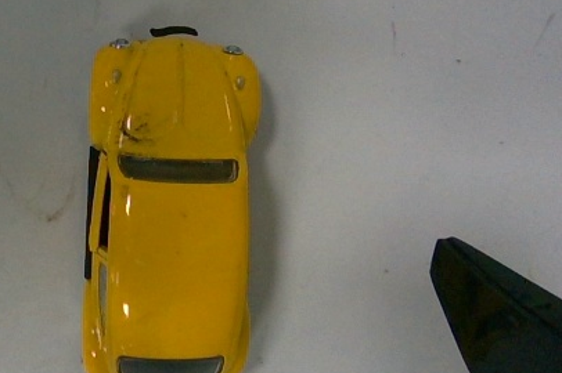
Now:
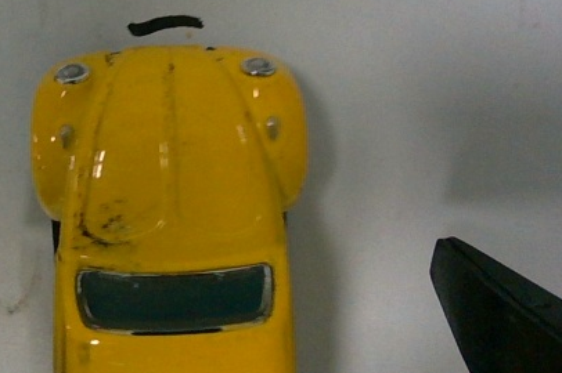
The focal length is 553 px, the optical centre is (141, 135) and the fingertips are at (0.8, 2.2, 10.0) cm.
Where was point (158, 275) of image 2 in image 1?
[168, 159]
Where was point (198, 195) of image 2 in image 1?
[195, 113]
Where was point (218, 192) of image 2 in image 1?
[207, 112]
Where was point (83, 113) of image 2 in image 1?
[127, 64]
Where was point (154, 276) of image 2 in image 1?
[166, 160]
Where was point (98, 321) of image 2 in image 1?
[133, 176]
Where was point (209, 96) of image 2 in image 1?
[205, 59]
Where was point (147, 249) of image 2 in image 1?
[162, 144]
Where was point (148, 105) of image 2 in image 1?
[168, 62]
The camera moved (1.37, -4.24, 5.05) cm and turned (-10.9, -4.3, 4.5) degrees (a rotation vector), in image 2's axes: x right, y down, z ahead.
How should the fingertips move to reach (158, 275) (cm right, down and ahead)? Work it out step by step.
In image 1: (168, 159)
Lens distortion: small
Corrected for the turn = (168, 159) rotated by (10.9, 4.3, -4.5) degrees = (208, 49)
Shift in y = 49 - 275 = -226 px
Pixels from centre = 49 - 135 = -86 px
Depth = (focal length · move down - pixels from centre · move ahead) / shift = (553 · (-4.24) - (-86) · 5.05) / (-226) = (-2344.72 - (-434.3)) / (-226) = -1910.42 / (-226) = 8.5 cm
Right of the camera = (x - centre x) · depth / focal length = (158 - 141) · 8.5 / 553 = 0.3 cm
Down from the camera = (y - centre y) · depth / focal length = (275 - 135) · 8.5 / 553 = 2.2 cm
From the fingertips = (right, down, depth) - fingertips = (0.3, 2.2, 8.5) - (0.8, 2.2, 10.0) = (-0.5, 0.0, -1.5) cm
Between the fingers? yes
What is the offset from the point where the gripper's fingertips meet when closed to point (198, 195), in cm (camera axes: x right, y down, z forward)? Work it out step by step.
In image 1: (195, 113)
Lens distortion: small
Corrected for the turn = (195, 113) rotated by (10.9, 4.3, -4.5) degrees = (233, -1)
Shift in y = -1 - 195 = -196 px
Pixels from centre = -1 - 135 = -136 px
Depth = (focal length · move down - pixels from centre · move ahead) / shift = (553 · (-4.24) - (-136) · 5.05) / (-196) = (-2344.72 - (-686.8)) / (-196) = -1657.92 / (-196) = 8.5 cm
Right of the camera = (x - centre x) · depth / focal length = (198 - 141) · 8.5 / 553 = 0.9 cm
Down from the camera = (y - centre y) · depth / focal length = (195 - 135) · 8.5 / 553 = 0.9 cm
From the fingertips = (right, down, depth) - fingertips = (0.9, 0.9, 8.5) - (0.8, 2.2, 10.0) = (0.1, -1.3, -1.5) cm
Between the fingers? no
